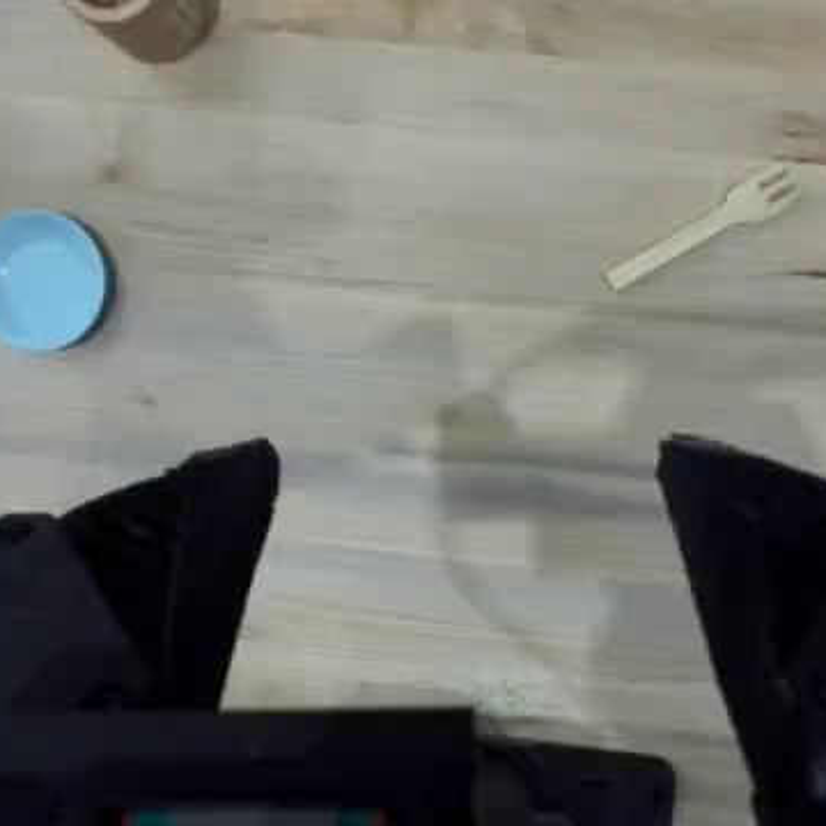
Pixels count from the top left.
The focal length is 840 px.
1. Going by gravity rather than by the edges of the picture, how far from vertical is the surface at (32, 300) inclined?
88°.
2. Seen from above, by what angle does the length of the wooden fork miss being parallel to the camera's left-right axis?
27°.
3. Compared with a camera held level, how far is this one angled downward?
83°.
